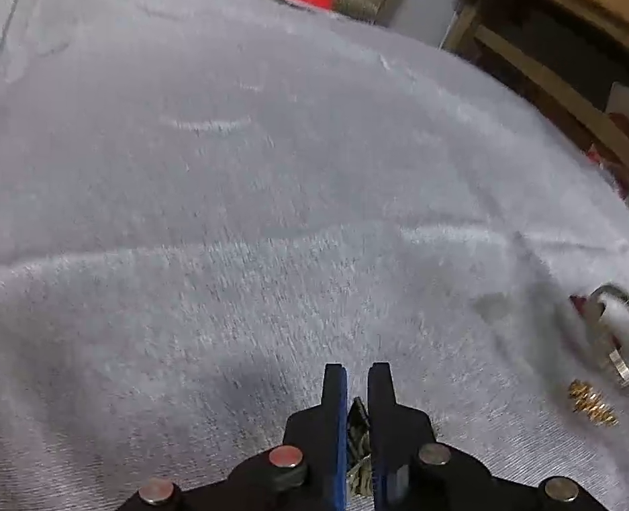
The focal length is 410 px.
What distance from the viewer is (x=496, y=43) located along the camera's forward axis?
2.831 feet

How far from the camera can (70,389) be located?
13.8 centimetres

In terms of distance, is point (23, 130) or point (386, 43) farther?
point (386, 43)

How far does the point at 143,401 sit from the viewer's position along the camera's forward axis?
144 millimetres

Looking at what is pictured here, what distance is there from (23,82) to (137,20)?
0.605ft

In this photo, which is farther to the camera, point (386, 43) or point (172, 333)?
point (386, 43)

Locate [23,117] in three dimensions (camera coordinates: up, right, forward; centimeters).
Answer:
(10.4, -22.1, 24.0)

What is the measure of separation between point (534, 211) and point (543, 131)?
0.255 meters

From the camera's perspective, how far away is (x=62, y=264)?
174mm

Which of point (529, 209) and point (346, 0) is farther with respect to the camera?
point (346, 0)

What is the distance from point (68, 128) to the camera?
242 millimetres

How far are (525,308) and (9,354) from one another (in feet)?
0.923

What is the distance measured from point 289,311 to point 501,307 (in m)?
0.128

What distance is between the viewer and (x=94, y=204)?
203 mm

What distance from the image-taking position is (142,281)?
18.0cm

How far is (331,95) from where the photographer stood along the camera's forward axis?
1.159 feet

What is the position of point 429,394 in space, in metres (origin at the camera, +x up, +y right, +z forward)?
(-0.063, 0.052, 0.175)

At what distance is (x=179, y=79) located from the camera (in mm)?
316

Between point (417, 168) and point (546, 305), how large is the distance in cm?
14.0

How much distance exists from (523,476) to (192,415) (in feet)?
0.493

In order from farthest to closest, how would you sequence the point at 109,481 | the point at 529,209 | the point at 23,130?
the point at 529,209 > the point at 23,130 > the point at 109,481

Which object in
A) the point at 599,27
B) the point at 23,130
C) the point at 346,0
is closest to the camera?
the point at 23,130

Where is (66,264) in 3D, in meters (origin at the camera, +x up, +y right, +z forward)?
(-0.003, -0.121, 0.174)
